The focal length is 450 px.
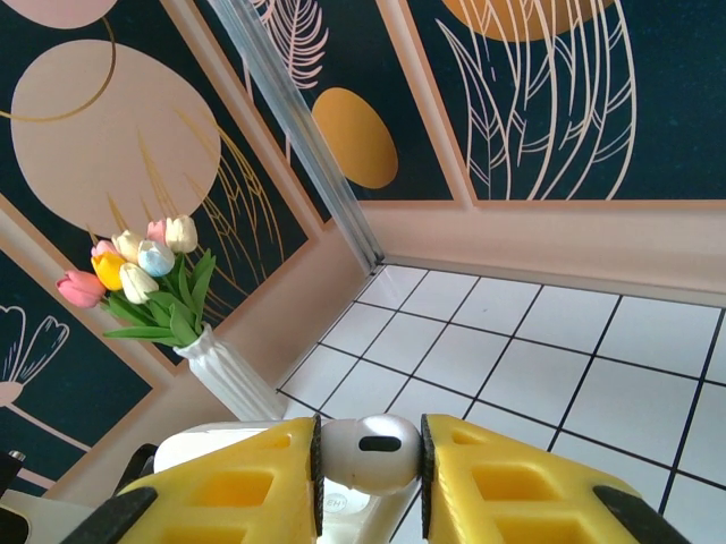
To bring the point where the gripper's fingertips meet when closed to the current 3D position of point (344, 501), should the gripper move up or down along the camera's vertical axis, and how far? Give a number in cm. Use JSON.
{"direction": "down", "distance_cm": 1.9}

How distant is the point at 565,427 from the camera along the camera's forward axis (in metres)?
0.454

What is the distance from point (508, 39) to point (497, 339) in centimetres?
35.1

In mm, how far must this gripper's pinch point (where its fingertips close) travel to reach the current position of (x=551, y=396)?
455

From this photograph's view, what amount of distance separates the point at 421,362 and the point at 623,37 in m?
0.424

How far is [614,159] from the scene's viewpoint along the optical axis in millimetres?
482

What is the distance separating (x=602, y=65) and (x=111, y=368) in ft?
2.252

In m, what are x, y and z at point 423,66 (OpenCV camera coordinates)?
(0.075, -0.259, 0.549)

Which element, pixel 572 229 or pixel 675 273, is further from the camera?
pixel 572 229

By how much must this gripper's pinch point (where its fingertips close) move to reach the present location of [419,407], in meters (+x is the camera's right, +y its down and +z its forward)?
(0.068, 0.128, 0.463)

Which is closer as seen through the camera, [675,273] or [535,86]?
[535,86]

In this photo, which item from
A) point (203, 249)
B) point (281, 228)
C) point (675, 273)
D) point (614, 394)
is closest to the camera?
point (614, 394)

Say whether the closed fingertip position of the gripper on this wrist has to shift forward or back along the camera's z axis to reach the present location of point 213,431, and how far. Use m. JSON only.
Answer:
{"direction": "forward", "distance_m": 0.017}

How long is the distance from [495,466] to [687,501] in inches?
16.28

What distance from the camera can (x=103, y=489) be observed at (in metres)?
0.615

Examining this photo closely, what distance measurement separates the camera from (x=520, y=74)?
48.2 centimetres

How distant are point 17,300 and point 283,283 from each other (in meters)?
0.374

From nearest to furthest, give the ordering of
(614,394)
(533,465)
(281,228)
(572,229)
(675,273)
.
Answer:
(533,465), (614,394), (675,273), (572,229), (281,228)

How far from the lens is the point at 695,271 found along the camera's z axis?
50.7 cm

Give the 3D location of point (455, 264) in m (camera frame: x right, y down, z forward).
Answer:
(0.154, -0.020, 0.747)

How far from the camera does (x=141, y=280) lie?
47.1 centimetres

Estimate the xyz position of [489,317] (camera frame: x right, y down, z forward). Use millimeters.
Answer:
(175, 57, 618)

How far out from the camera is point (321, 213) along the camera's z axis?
82.4 centimetres

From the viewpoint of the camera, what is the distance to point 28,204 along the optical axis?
0.529m

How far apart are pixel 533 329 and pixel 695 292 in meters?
0.180

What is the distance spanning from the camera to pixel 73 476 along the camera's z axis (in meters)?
0.588

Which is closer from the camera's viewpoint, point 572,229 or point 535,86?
point 535,86
